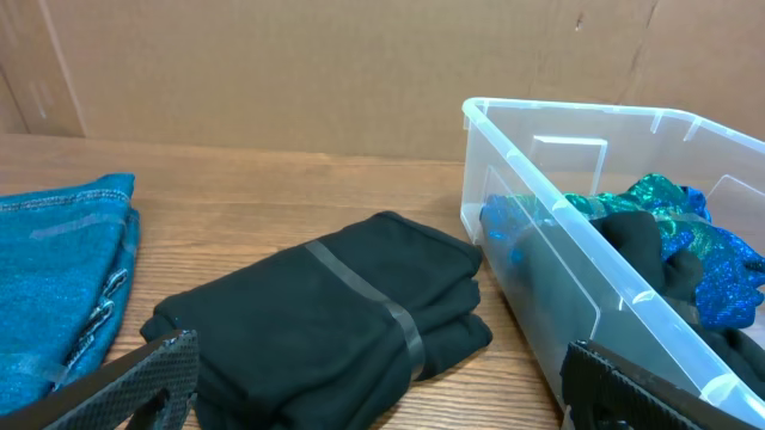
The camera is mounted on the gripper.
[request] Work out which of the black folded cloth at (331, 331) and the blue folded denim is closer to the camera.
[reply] black folded cloth
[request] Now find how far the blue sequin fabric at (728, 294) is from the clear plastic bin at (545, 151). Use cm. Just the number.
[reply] 21.9
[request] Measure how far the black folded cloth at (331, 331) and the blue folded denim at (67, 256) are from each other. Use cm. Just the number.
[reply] 21.9
